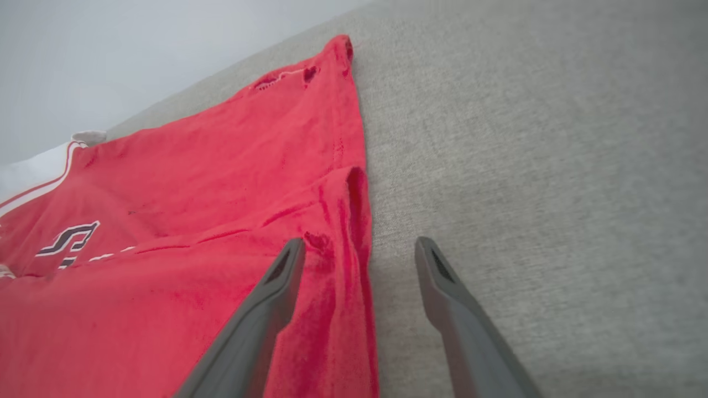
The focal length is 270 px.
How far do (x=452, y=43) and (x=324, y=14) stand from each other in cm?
16.5

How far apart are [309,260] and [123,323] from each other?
119 mm

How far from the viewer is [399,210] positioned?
0.133 meters

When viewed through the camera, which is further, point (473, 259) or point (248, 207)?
point (248, 207)

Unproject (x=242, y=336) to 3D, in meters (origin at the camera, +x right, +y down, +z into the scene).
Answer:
(-0.026, 0.033, 0.064)

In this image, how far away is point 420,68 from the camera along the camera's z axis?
0.593ft

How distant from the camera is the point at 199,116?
0.720 ft

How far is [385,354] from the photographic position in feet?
0.352

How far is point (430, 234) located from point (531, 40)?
0.464 feet

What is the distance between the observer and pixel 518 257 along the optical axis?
4.24 inches

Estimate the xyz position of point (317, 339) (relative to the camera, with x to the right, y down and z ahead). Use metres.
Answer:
(-0.014, 0.057, 0.109)

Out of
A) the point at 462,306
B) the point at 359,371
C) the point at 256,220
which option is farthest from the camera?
the point at 256,220

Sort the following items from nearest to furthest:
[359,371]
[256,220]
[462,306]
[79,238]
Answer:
[462,306], [359,371], [256,220], [79,238]

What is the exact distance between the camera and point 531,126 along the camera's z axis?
132mm

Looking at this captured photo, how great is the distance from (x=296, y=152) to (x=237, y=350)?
4.67 inches

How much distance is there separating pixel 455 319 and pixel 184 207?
0.563ft

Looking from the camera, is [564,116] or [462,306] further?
[564,116]

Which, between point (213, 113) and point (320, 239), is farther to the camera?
point (213, 113)

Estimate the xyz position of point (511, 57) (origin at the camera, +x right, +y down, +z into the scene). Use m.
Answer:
(0.095, -0.084, 0.160)

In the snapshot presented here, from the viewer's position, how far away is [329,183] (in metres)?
0.124

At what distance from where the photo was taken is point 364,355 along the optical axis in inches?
4.03

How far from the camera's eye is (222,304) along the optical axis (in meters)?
0.130

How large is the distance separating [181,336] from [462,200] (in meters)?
0.150
